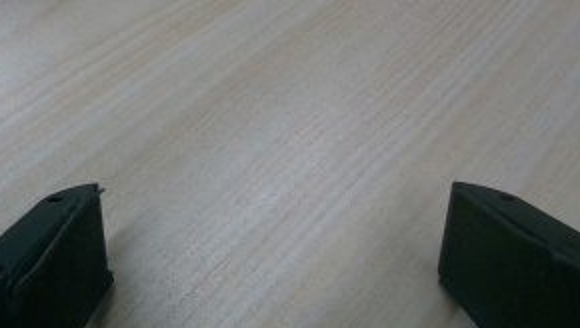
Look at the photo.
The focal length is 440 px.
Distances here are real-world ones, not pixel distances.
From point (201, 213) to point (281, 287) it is 2.8 centimetres.
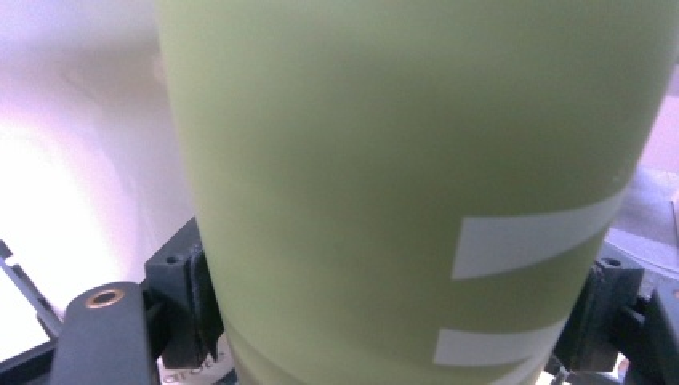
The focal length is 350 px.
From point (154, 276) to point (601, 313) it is 8.6 centimetres.
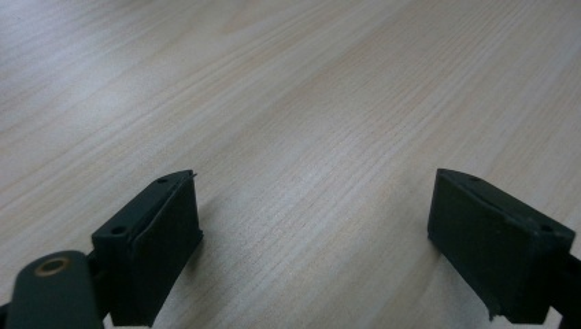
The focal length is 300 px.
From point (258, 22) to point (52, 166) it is 11.6 centimetres.
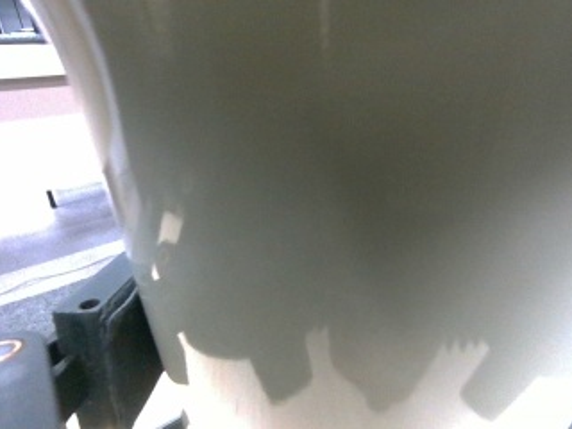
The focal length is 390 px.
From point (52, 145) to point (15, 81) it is 20.2 centimetres.
